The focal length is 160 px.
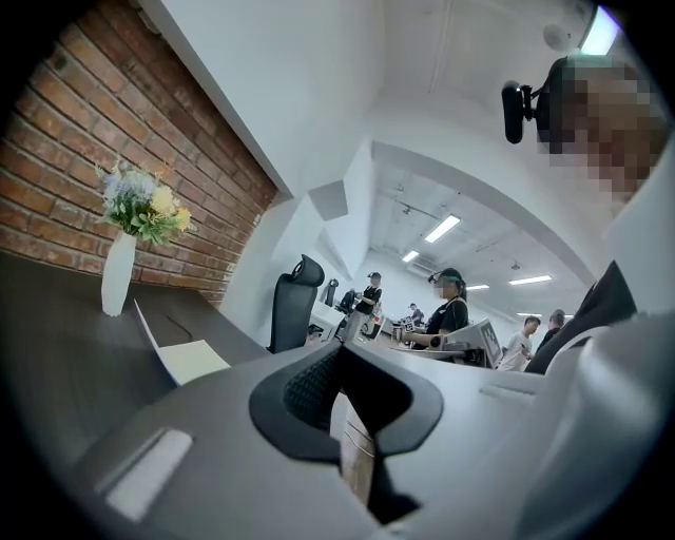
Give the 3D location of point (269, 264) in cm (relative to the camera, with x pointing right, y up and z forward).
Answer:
(-36.6, 1.8, 80.7)

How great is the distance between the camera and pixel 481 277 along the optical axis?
160.04 inches

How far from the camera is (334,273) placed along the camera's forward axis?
3.373 metres

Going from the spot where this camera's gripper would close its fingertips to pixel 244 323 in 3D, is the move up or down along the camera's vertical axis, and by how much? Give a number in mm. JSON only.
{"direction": "down", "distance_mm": 250}

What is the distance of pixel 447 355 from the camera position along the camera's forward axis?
6.04 inches

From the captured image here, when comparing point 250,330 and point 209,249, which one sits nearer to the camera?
point 209,249

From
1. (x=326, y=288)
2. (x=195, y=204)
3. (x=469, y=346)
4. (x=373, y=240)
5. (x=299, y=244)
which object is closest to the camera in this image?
(x=469, y=346)

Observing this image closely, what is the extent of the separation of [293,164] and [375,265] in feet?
14.388

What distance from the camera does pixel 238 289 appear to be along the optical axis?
2.611 ft

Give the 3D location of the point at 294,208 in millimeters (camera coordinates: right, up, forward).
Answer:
(-243, 329, 840)

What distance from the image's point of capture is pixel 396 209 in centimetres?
328.6

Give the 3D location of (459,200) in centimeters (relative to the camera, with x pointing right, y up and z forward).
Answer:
(207.5, 114.8, 225.0)

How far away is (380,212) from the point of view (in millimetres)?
3651

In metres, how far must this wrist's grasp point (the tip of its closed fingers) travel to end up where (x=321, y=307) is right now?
1.592

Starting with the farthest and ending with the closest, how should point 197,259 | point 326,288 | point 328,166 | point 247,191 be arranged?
point 326,288, point 328,166, point 247,191, point 197,259

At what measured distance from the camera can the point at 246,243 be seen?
82.6 centimetres

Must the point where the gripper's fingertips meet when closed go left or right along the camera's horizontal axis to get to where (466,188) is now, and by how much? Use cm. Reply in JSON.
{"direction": "right", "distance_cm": 96.9}

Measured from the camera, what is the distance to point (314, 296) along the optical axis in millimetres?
1186

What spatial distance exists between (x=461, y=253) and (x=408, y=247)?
4.968 ft

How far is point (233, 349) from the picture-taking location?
41.4 cm

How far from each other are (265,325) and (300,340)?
9.93 inches

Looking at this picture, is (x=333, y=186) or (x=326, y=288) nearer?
(x=333, y=186)

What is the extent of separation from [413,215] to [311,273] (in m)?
3.115

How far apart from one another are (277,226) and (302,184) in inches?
11.11

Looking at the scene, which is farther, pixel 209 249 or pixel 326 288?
pixel 326 288

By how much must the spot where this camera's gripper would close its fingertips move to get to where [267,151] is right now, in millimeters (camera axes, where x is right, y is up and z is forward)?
(-294, 522, 419)

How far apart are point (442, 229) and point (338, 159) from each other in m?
2.776
